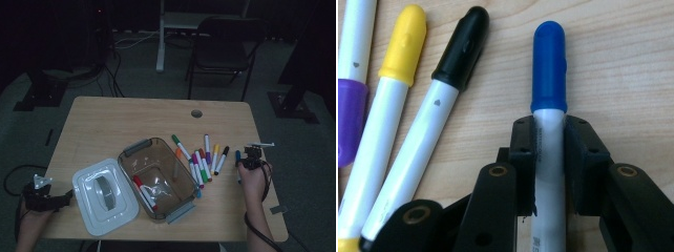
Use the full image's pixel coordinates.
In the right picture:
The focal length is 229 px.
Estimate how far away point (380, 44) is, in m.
0.15
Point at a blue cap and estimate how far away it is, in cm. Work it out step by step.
Position in the image: (549, 57)
Edge pixels: (532, 66), (566, 66)
Span in the image = 566 - 532 = 34 px
Real span ≈ 1.4 cm
Distance = focal length × real span / span in the image = 229 × 1.4 / 34 = 9.4 cm
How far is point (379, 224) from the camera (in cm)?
10.6
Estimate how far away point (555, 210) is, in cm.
8.6
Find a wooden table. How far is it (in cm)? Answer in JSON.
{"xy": [671, 79], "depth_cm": 11.0}
